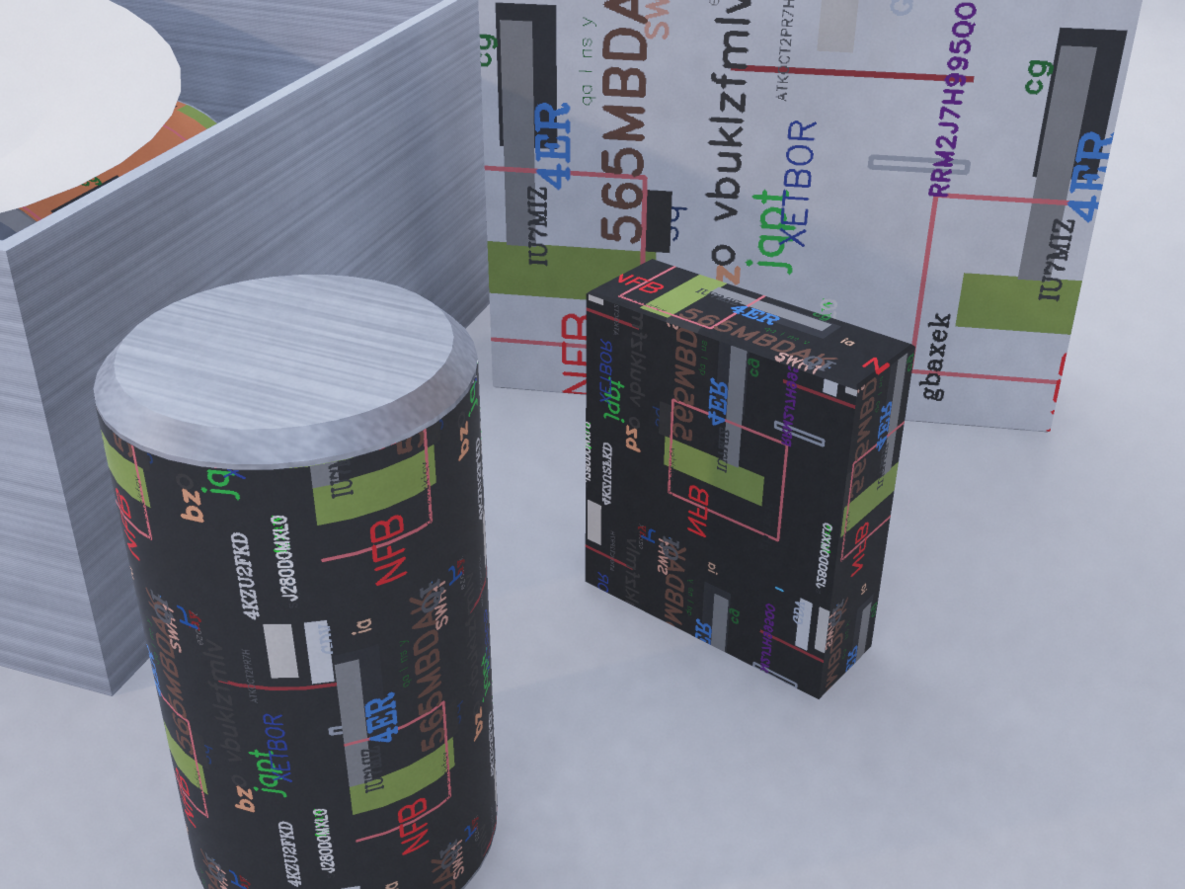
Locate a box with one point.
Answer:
(741,467)

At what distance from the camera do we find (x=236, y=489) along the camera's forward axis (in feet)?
0.698

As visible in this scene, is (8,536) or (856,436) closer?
(856,436)

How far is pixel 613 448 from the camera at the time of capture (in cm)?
34.8

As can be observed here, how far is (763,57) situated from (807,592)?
167 mm

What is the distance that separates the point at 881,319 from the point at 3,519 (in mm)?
267

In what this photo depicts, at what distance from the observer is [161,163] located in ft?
1.045

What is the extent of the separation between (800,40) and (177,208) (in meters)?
0.185

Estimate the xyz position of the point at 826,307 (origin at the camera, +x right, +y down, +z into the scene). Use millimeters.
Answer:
(75, -44, 437)

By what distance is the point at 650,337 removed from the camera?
323 millimetres

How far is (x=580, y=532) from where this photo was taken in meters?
0.399

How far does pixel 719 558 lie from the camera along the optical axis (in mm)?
339

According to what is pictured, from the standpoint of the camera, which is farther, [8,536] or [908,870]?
[8,536]

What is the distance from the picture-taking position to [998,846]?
0.298m

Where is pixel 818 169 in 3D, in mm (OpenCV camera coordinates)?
(69, -84, 414)

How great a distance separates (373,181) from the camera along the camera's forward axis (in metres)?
0.420

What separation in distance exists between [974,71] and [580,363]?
156 millimetres

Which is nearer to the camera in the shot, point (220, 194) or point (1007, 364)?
point (220, 194)
